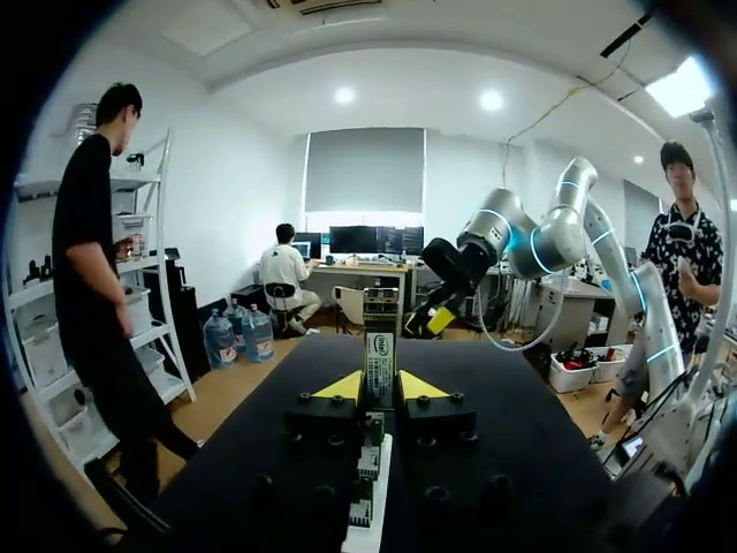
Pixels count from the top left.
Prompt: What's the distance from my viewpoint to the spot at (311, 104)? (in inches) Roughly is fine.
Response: 84

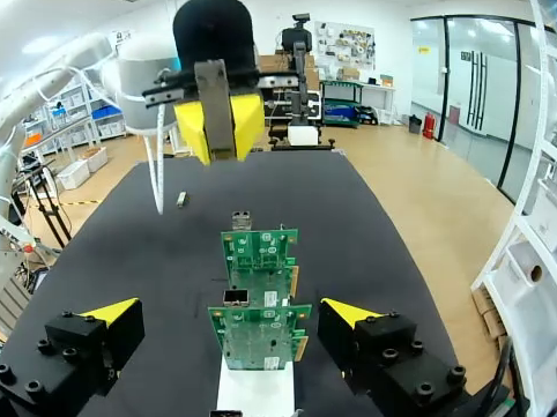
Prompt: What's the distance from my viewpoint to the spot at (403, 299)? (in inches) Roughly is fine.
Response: 12

